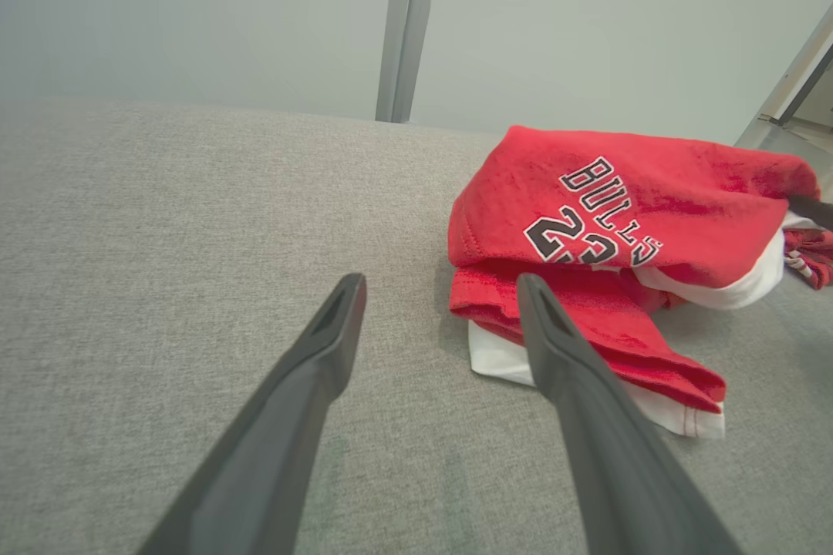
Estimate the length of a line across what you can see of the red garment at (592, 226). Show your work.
Physical size ≈ 15.2 cm
Edge pixels: (471, 181), (743, 282)
Size in pixels = √((743 - 471)² + (282 - 181)²) = 290 px
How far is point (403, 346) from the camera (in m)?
0.181
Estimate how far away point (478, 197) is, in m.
0.182
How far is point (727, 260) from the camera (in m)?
0.191
